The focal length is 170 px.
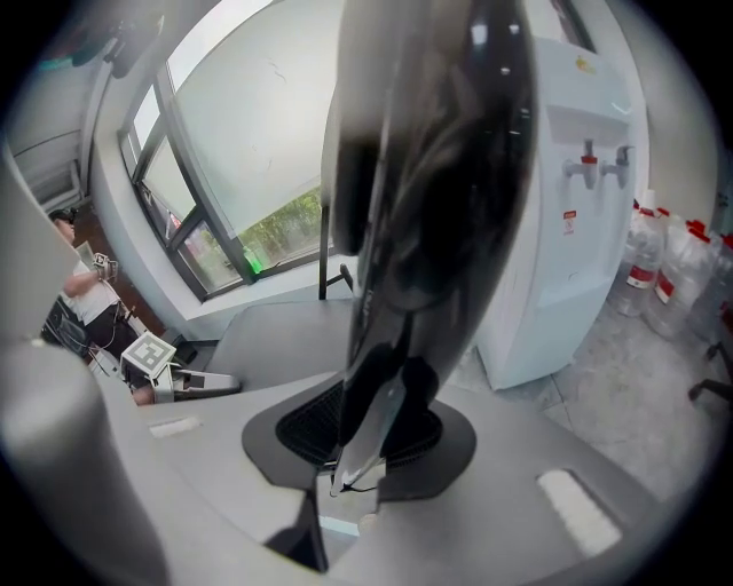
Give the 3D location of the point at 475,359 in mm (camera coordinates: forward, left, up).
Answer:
(576, -442, -281)

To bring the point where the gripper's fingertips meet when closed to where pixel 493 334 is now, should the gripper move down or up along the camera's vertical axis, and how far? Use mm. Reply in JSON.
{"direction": "down", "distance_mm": 87}

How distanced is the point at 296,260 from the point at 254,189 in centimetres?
50.2

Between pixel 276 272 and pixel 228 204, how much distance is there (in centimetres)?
57.7

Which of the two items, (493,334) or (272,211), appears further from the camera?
(272,211)

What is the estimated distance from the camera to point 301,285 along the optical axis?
78.6cm

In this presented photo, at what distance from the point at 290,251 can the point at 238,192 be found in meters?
0.506

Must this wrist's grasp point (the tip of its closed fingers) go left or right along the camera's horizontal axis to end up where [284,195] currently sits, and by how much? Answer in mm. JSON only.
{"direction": "left", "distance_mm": 431}

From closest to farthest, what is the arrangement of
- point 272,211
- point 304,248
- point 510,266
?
point 510,266 < point 272,211 < point 304,248

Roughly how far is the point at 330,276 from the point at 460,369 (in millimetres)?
663

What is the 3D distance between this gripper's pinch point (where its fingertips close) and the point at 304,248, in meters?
1.088

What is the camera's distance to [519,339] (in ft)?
0.980

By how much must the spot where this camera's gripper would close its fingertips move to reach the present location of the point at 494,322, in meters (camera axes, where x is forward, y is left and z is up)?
(0.306, -0.375, -0.043)

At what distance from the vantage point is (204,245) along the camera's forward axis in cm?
117.8

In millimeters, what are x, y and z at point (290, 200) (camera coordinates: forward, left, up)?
(874, 407, 492)

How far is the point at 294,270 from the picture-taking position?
993 mm

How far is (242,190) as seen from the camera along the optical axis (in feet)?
2.780

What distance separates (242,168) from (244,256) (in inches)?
22.93

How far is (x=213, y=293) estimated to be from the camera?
1.355m

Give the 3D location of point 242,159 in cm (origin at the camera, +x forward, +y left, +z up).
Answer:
(73.0, 68.6, 73.4)

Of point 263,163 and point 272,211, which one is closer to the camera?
point 263,163

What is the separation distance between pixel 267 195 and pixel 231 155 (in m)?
0.349

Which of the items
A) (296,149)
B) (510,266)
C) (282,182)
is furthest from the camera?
(282,182)

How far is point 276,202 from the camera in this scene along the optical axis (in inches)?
34.72

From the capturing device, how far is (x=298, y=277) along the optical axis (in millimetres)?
882

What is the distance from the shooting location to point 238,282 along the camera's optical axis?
1.210 metres

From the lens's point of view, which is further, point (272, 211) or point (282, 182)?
point (272, 211)
